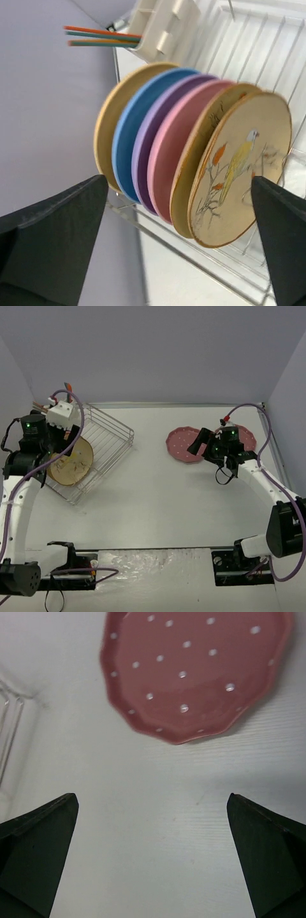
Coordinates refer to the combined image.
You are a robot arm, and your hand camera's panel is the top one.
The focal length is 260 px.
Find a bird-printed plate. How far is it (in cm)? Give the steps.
Pixel: (242, 167)
Endpoints: (205, 246), (274, 93)
Size in pixels = √((274 − 205)² + (246 − 93)²) = 168 px
True size ≈ 18.7 cm
Distance from the camera = focal length × true size ÷ size in pixels = 260 × 18.7 ÷ 168 = 28.9 cm
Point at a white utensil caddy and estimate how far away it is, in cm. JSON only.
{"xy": [168, 20], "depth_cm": 38.4}
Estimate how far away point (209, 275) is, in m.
0.416
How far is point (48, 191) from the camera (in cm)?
37.7
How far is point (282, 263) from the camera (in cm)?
10.0
